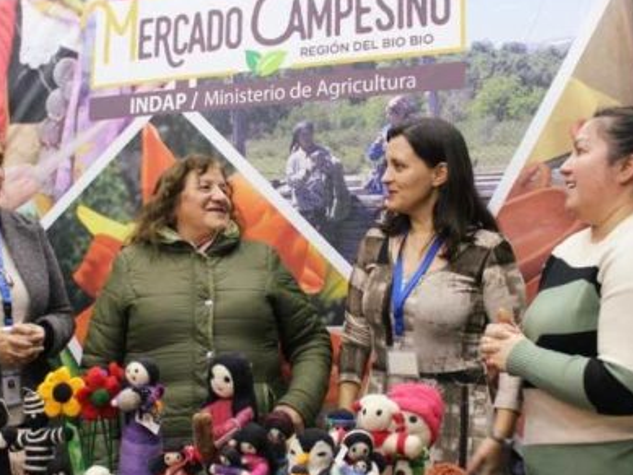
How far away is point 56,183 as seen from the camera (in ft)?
11.0

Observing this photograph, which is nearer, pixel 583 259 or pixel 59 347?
pixel 583 259

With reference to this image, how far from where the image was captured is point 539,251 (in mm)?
2763

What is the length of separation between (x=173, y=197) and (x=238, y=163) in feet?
1.92

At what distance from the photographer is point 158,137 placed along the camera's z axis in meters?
3.23

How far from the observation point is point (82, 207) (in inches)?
130

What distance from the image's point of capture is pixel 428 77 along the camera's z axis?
290 cm

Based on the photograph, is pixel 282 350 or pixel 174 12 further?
pixel 174 12

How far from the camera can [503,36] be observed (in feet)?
9.32

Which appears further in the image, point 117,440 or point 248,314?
point 248,314

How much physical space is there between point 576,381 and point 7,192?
230 centimetres

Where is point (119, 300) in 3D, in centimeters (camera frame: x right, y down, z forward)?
(-53, 17, 253)

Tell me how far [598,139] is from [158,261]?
1.18 meters

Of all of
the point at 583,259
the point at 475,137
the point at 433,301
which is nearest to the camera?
the point at 583,259

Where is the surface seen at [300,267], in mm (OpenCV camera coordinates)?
(-52, 95, 3017)

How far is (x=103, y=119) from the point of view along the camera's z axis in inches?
130

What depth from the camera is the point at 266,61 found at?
309 cm

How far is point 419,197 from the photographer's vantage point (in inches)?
94.6

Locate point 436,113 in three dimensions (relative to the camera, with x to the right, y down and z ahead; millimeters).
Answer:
(358, -371, 2918)

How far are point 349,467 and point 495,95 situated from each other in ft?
5.00

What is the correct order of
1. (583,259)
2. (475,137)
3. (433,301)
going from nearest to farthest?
1. (583,259)
2. (433,301)
3. (475,137)

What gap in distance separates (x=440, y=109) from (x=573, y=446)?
1.31 metres

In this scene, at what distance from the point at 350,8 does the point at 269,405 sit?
49.6 inches
